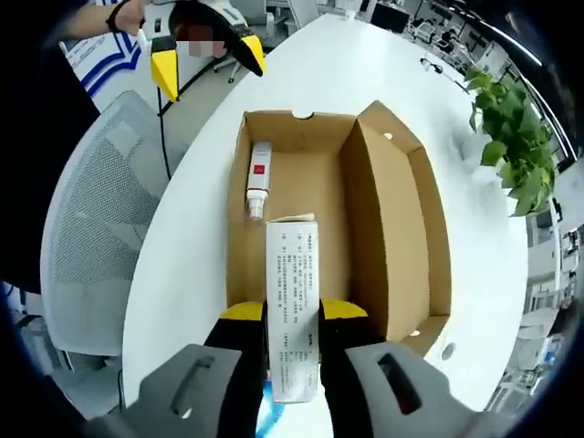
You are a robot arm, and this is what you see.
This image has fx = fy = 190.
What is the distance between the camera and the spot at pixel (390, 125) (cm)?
Maybe 24.5 cm.

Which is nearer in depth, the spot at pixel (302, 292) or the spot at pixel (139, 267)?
Closer: the spot at pixel (302, 292)

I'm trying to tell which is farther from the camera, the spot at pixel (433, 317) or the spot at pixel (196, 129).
The spot at pixel (196, 129) is the farther one.

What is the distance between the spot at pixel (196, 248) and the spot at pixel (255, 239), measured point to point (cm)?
I get 8.9 cm.

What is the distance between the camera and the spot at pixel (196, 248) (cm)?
The camera is 24.8 cm from the spot at pixel (196, 248).

